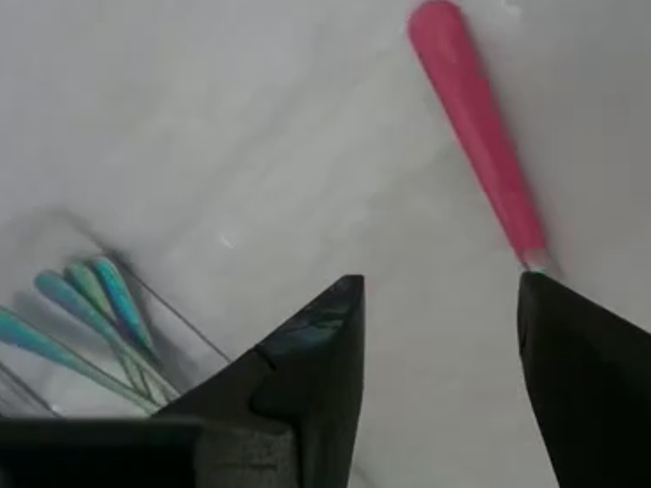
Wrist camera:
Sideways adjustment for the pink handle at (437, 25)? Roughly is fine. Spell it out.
right eight millimetres
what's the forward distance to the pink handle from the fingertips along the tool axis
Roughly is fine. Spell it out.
ninety-eight millimetres
